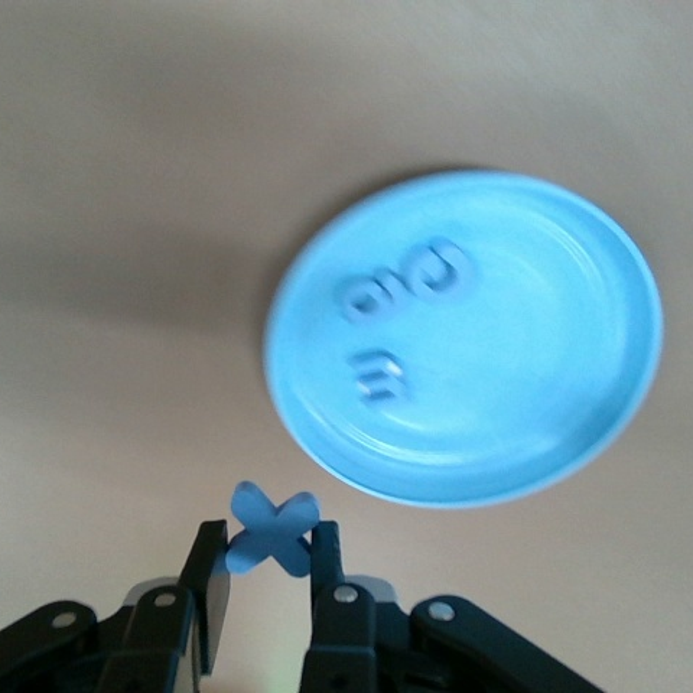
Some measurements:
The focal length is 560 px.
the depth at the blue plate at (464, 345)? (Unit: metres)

0.304

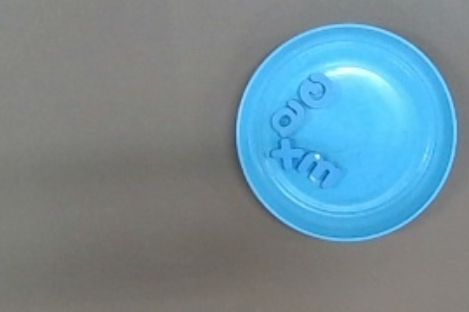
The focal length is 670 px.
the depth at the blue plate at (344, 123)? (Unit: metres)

0.620

